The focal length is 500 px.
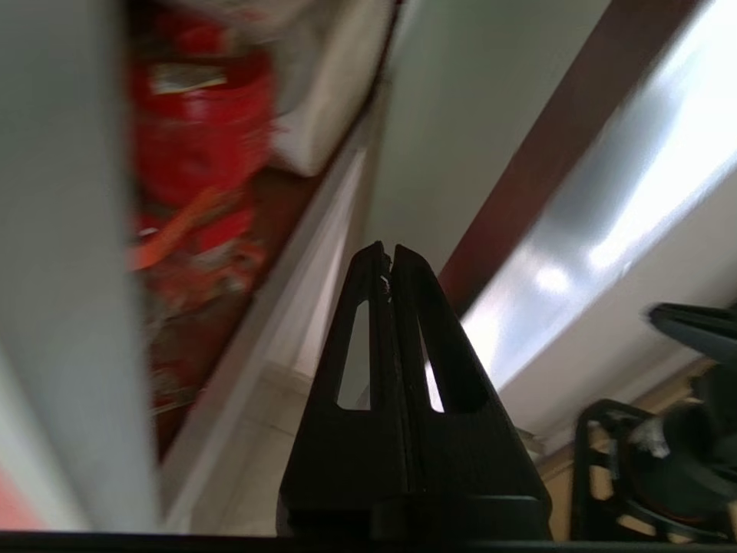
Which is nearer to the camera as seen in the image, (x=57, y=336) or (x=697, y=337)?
(x=57, y=336)

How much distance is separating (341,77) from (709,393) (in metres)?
0.436

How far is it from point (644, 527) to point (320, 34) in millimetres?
535

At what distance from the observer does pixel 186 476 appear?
0.350 m

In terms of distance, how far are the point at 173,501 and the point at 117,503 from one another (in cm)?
15.5

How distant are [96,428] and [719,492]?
0.470 m

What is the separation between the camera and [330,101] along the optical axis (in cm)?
51.7

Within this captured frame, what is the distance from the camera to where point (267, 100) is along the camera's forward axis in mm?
344

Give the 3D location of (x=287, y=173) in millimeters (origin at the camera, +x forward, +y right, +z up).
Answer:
(554, -91, 115)

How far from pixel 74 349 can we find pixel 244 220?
0.959 feet

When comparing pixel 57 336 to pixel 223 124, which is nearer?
pixel 57 336

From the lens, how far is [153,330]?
0.420 m

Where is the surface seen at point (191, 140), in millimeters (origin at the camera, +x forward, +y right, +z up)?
(313, -113, 87)

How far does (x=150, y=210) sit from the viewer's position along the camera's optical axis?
13.00 inches

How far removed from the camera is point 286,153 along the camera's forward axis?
0.498 m

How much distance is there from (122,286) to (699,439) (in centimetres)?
44.7

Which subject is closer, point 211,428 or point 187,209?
point 187,209

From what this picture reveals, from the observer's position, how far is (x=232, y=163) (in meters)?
0.340

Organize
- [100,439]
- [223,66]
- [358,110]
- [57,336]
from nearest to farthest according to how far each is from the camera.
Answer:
[57,336]
[100,439]
[223,66]
[358,110]

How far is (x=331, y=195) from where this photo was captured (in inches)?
23.03

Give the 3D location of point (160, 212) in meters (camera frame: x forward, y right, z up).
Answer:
(0.330, -0.141, 0.044)

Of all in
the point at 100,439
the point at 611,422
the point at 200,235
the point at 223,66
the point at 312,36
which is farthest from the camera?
the point at 611,422

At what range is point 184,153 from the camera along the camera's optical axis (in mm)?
314
